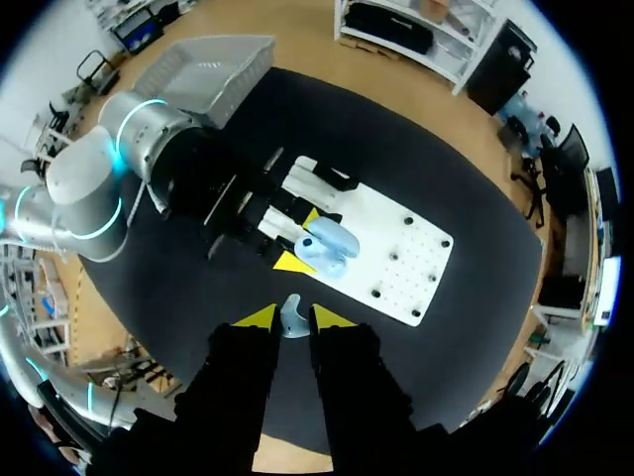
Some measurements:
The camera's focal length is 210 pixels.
Who's closer to the camera, pixel (427, 111) or pixel (407, 272)? Answer in JSON.
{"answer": "pixel (407, 272)"}

Who's closer to the camera, pixel (255, 231) or pixel (174, 94)? Answer in JSON.
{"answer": "pixel (255, 231)"}

Range to pixel (151, 347), in cm? Answer in JSON.
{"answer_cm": 29.3}

Range to pixel (361, 270), in cm? Answer in JSON.
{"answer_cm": 29.3}

